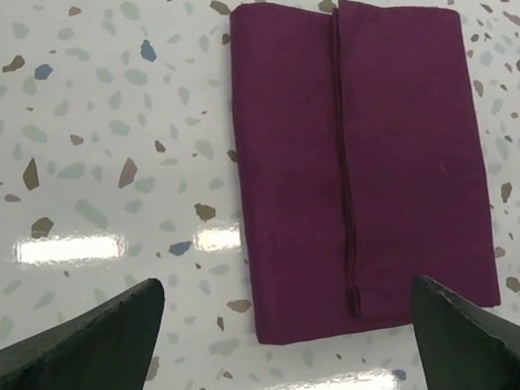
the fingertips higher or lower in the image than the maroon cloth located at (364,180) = lower
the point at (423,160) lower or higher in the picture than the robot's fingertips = higher
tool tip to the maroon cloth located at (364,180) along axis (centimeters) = 21
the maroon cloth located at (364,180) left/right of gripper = right
